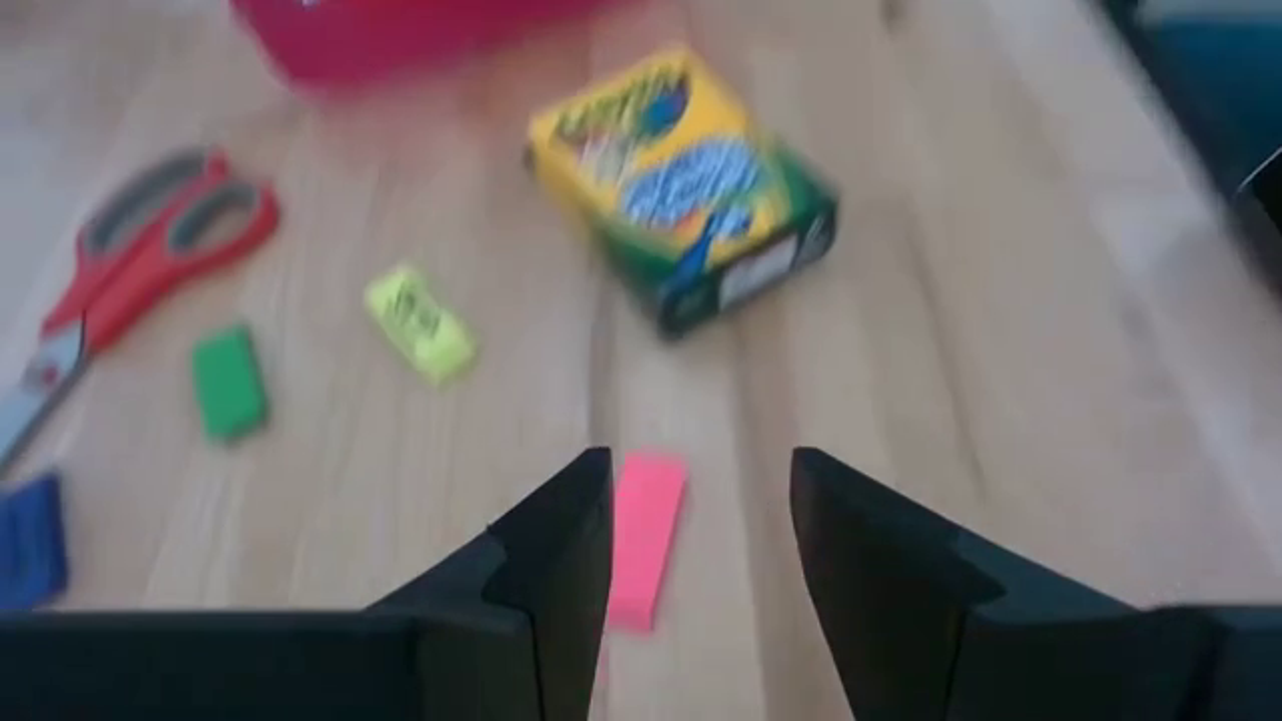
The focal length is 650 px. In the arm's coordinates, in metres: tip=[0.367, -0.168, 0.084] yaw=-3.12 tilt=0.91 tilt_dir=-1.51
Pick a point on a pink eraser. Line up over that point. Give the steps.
Pink eraser: at (652, 483)
Where the gripper would land: (699, 598)
Gap right in the image: about -0.012 m
Gap up in the image: about 0.032 m
Image right, in the arm's axes = (cos(yaw), sin(yaw)) = (cos(-3.12), sin(-3.12)) = (-1.000, -0.022)
Image up, in the arm's axes = (-sin(yaw), cos(yaw)) = (0.022, -1.000)
Move = gap right * image right + gap up * image up = -0.012 * (-1.000, -0.022) + 0.032 * (0.022, -1.000) = (0.013, -0.032) m
Goal = tip + move = (0.367, -0.168) + (0.013, -0.032) = (0.380, -0.200) m
Distance to move = sqrt(0.013^2 + (-0.032)^2) = 0.035 m
Already lined up (within 0.02 m)? 0.035 >= 0.02, so no
